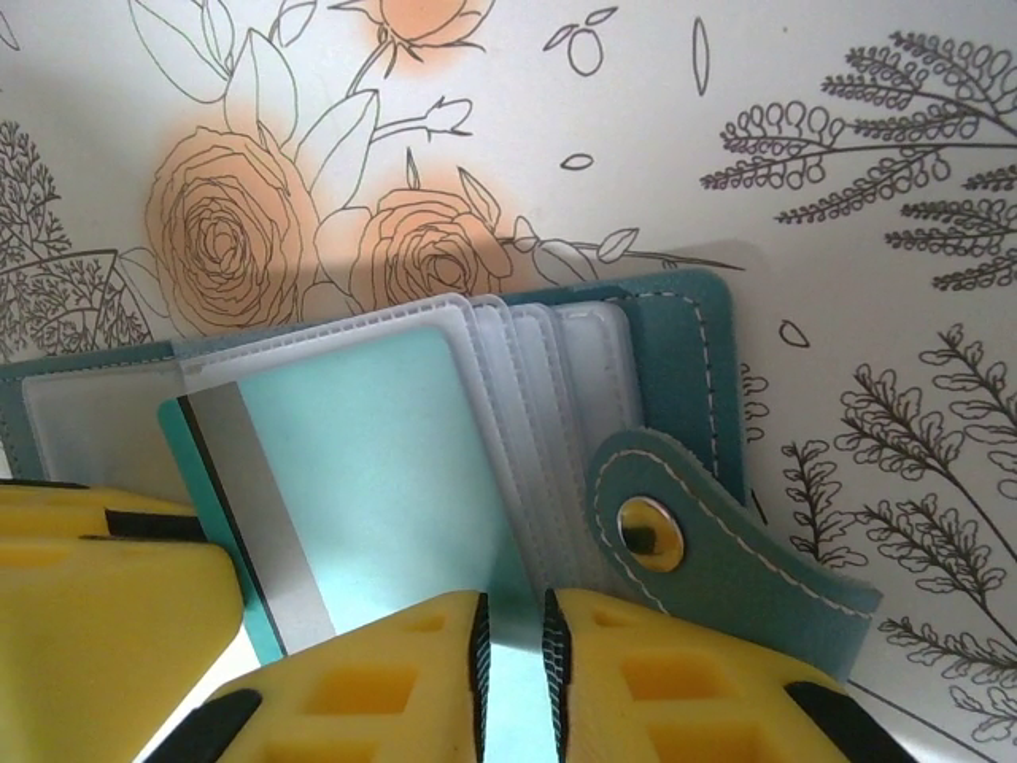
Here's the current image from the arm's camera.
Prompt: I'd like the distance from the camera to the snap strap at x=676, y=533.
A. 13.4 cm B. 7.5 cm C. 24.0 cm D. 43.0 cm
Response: B

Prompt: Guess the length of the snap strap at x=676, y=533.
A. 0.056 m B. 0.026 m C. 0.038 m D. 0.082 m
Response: C

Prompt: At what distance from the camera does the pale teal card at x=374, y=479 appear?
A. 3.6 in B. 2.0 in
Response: A

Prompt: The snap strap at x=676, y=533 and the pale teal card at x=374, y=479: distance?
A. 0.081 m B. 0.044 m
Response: B

